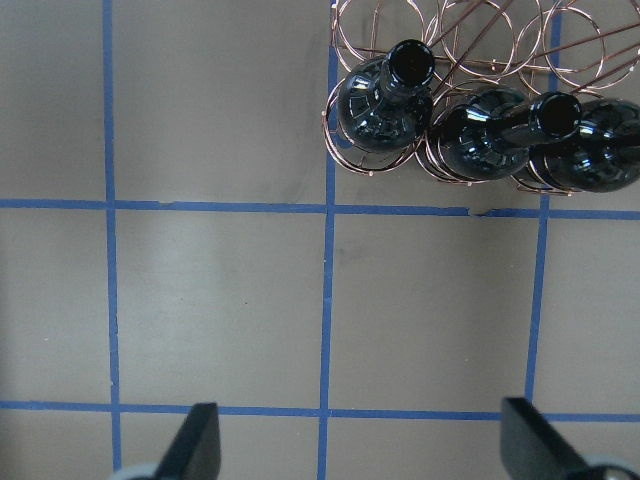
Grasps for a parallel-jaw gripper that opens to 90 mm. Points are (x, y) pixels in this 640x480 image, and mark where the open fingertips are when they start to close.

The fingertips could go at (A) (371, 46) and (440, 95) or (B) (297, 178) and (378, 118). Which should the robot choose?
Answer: A

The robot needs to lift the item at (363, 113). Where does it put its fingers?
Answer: [[374, 46], [434, 103]]

